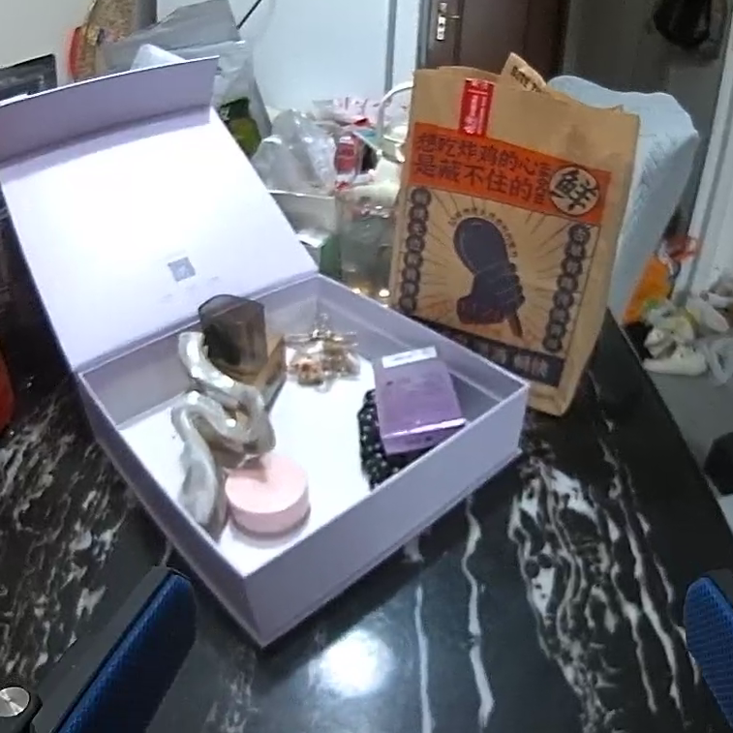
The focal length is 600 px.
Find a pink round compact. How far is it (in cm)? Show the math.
Pixel: (267, 494)
Edge pixels: (227, 504), (307, 487)
Apparent size = √((307 - 227)² + (504 - 487)²) = 82 px
Real size ≈ 4.8 cm
Distance from the camera = focal length × real size / apparent size = 600 × 4.8 / 82 = 35.1 cm
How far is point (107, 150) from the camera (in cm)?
42.9
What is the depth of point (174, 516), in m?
0.291
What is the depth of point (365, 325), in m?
0.473
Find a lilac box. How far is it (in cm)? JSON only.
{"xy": [138, 209], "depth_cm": 42.4}
